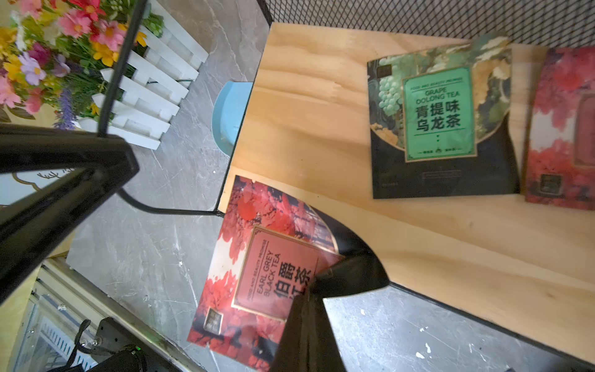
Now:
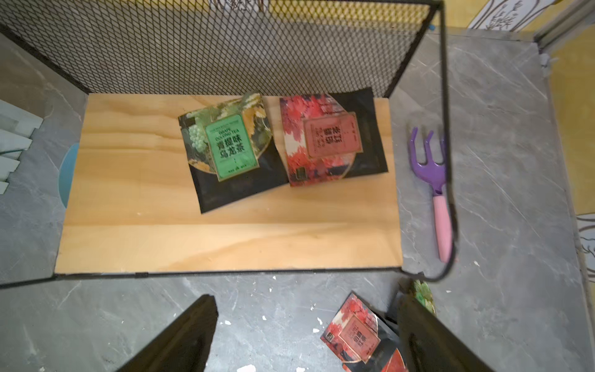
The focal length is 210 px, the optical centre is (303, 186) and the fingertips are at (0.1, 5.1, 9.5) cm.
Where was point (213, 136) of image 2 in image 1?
[414, 96]
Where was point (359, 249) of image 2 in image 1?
out of view
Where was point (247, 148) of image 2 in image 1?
[465, 123]
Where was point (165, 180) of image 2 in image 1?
[335, 143]
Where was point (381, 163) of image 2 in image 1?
out of view
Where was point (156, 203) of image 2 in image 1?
[322, 169]
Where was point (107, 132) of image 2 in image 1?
[284, 71]
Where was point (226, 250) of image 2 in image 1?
[397, 256]
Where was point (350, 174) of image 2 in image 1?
out of view
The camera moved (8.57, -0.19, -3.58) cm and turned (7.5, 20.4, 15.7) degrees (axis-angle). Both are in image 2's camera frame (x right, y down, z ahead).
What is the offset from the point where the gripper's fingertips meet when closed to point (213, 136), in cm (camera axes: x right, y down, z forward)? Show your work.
Match in image 1: (414, 96)
Lens distortion: small
With the camera's turn undone = (414, 96) rotated by (-7.5, -20.4, -15.7) degrees = (308, 120)
Disparity in x = 308 - 213 = 95 px
Pixels from centre = 308 - 303 = 5 px
Depth = (focal length · move right - pixels from centre · move ahead) / disparity = (210 · 8.57 - 5 · (-3.58)) / 95 = (1799.7 - (-17.9)) / 95 = 1817.6 / 95 = 19.1 cm
Right of the camera ≈ -8.3 cm
Down from the camera ≈ -4.3 cm
Offset = (right, down, depth) - fingertips = (-8.3, -4.3, 19.1) - (0.1, 5.1, 9.5) = (-8.4, -9.4, 9.6) cm
Between the fingers? no
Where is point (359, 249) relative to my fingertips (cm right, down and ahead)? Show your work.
Match in image 1: out of view, so can't triangulate
Depth by eye ≈ 18.1 cm
Right of the camera ≈ 4.8 cm
Down from the camera ≈ 5.0 cm
Offset = (right, down, depth) - fingertips = (4.8, 5.0, 18.1) - (0.1, 5.1, 9.5) = (4.7, -0.1, 8.6) cm
Between the fingers? no
